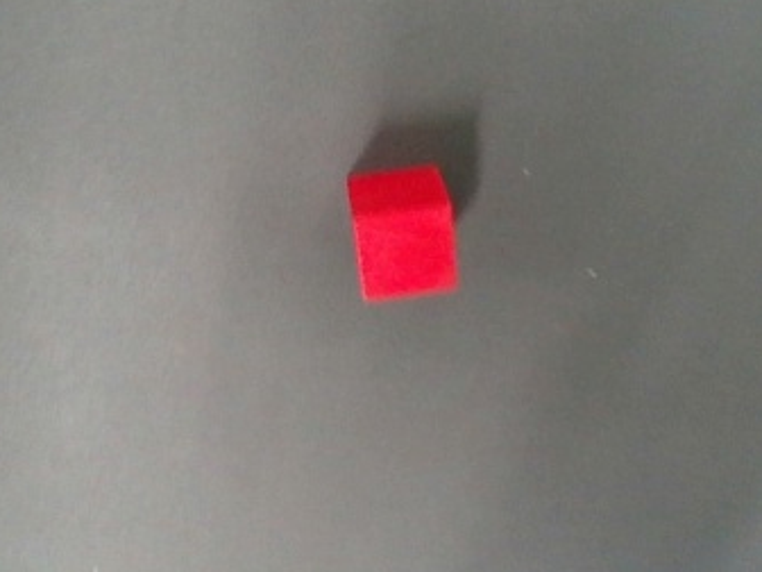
Query: Give me the width of the red cube, please. Answer in a sentence.
Result: I'd say 1.4 in.
Query: What distance separates the red cube from the camera? Answer in a sentence.
Result: It's about 11.9 in away.
